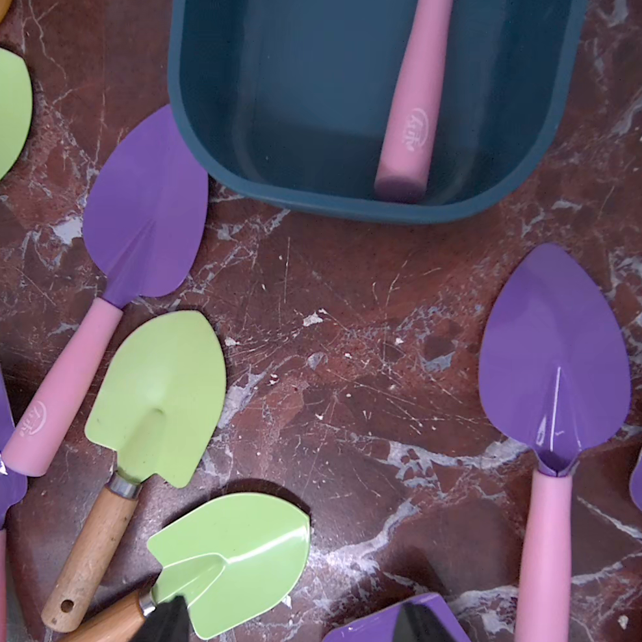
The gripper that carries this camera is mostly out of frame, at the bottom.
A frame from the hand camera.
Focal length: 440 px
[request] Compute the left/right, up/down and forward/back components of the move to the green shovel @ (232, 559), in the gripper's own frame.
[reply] left: 0.037 meters, down: 0.133 meters, forward: 0.133 meters
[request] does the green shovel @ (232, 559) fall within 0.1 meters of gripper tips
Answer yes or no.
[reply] no
